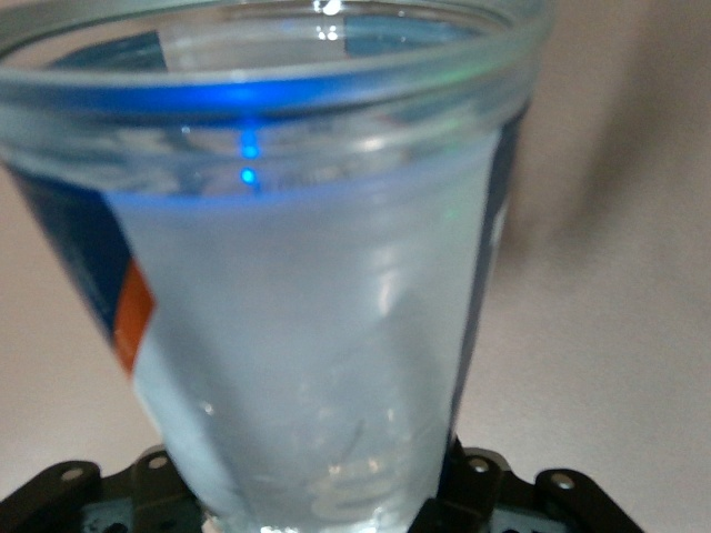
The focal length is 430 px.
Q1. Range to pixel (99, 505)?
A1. 102 mm

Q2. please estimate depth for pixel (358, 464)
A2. 101 mm

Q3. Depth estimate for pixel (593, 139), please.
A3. 117 mm

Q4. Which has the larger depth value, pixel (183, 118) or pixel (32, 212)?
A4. pixel (32, 212)

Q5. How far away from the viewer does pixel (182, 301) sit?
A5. 118 mm

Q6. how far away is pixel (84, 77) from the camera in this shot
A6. 124 mm

